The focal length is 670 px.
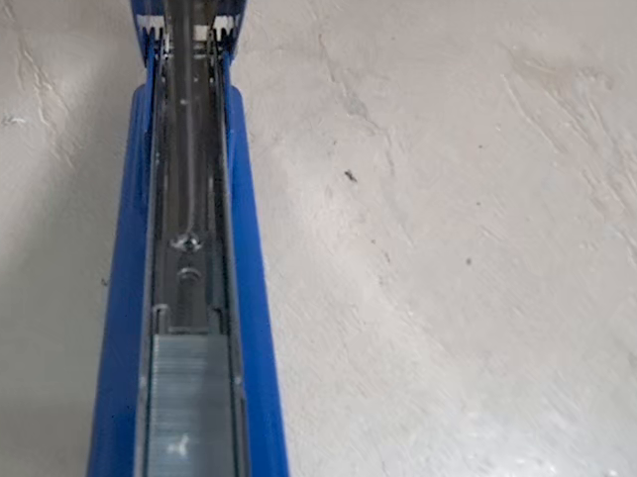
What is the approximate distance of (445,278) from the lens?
20.3 centimetres

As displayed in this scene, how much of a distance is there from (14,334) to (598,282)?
16.6 cm

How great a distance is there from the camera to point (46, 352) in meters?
0.166

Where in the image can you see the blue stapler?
(116, 290)

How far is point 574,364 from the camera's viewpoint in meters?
0.207

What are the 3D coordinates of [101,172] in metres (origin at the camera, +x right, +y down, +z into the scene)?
(-0.063, -0.018, 0.182)

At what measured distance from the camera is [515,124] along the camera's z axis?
22.4cm

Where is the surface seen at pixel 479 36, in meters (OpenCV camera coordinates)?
(0.051, -0.064, 0.230)

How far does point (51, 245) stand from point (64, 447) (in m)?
0.049

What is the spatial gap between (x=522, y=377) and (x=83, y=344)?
0.119 meters

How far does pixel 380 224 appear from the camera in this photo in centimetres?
20.2

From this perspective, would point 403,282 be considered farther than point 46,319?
Yes

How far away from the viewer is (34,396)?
16.2 centimetres

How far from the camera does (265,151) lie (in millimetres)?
198

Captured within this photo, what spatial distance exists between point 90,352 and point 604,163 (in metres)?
0.166

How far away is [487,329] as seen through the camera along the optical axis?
0.202 m
